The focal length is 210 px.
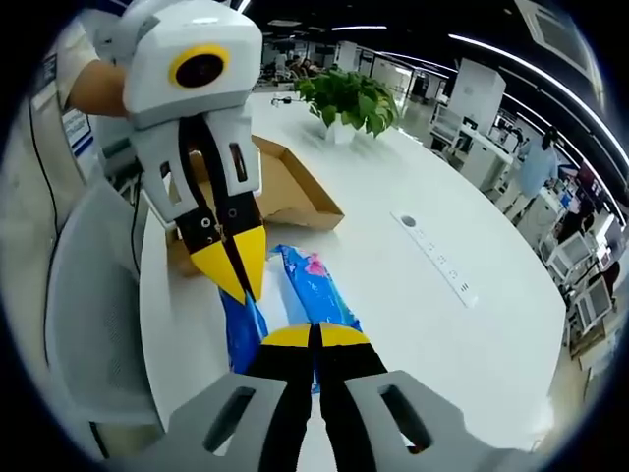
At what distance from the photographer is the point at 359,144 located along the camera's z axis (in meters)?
0.765

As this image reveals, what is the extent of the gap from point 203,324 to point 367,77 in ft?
2.744

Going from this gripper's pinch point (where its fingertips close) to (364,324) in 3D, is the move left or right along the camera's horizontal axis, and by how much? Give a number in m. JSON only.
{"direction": "right", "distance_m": 0.063}

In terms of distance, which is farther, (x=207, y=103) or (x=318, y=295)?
(x=318, y=295)

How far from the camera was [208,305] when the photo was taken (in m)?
0.277

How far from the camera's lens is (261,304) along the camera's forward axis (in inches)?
5.33

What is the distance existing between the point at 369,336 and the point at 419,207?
0.388m

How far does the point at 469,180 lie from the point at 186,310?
331.9 centimetres

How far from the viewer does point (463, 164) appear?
2.483 meters

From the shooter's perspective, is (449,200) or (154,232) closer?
(154,232)

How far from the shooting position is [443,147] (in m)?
2.748

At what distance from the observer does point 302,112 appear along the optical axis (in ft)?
3.342

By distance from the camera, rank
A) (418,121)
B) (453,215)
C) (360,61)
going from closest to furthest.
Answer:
(453,215), (418,121), (360,61)

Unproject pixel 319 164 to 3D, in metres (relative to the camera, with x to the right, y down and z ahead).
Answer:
(0.013, -0.204, 0.601)

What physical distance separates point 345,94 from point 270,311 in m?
0.666

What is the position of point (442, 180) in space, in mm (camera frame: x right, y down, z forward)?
(490, -200, 673)

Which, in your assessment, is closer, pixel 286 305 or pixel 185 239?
pixel 185 239

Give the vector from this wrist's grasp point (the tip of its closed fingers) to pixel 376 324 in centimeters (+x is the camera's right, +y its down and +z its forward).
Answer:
(8.5, 8.8, 16.4)

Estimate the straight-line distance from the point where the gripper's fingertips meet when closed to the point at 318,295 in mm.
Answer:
23

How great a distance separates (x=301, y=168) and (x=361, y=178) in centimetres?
19.0

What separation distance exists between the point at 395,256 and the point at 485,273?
27.0 centimetres

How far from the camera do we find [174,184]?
9.3 centimetres

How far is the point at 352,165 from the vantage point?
625 millimetres

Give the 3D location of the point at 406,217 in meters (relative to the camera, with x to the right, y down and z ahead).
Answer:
(0.225, -0.036, 0.479)

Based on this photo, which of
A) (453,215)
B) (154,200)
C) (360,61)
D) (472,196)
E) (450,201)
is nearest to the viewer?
(154,200)

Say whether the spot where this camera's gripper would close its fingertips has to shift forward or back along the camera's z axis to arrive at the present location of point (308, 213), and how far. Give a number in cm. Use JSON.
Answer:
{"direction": "forward", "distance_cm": 19.3}

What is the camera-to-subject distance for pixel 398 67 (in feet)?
14.337
